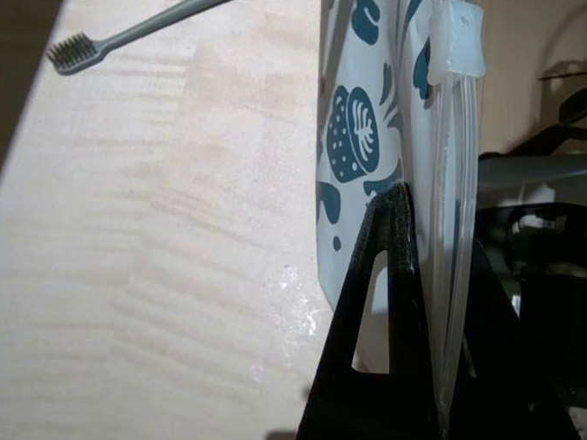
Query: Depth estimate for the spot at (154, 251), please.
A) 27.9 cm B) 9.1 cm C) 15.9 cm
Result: A)
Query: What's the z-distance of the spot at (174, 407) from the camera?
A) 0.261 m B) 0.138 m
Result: A)
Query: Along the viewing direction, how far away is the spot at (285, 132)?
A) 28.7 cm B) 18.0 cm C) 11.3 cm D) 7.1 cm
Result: A)
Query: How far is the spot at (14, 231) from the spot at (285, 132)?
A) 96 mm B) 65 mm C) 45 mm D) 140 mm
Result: D)
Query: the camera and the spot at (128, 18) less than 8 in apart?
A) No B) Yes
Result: A)
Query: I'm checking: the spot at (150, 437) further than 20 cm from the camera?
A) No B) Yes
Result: B)
